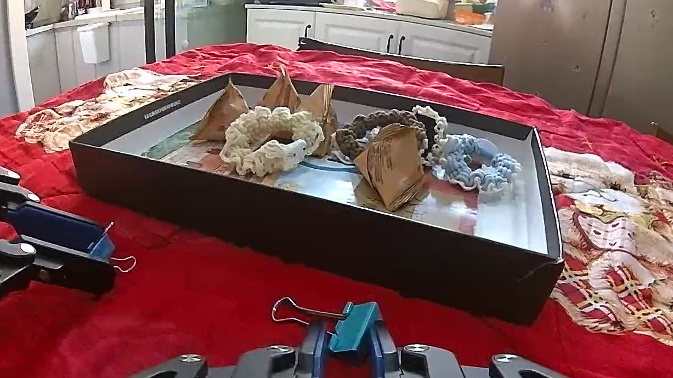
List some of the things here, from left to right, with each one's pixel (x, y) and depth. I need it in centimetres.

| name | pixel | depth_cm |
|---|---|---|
| white kitchen cabinet | [41, 46] | 254.1 |
| white kitchen cabinet | [64, 37] | 254.5 |
| white plastic container | [94, 39] | 224.3 |
| brown triangular packet | [231, 104] | 31.2 |
| cream scrunchie | [258, 124] | 29.4 |
| brown triangular packet | [282, 93] | 34.1 |
| white kitchen cabinet | [283, 27] | 195.7 |
| brown triangular packet | [318, 103] | 31.2 |
| dark brown scrunchie | [348, 137] | 31.0 |
| white kitchen cabinet | [367, 33] | 178.7 |
| brown triangular packet | [391, 162] | 25.5 |
| white kitchen cabinet | [423, 41] | 169.4 |
| black shallow box | [470, 251] | 17.5 |
| wooden chair | [492, 73] | 73.7 |
| light blue scrunchie | [499, 170] | 28.9 |

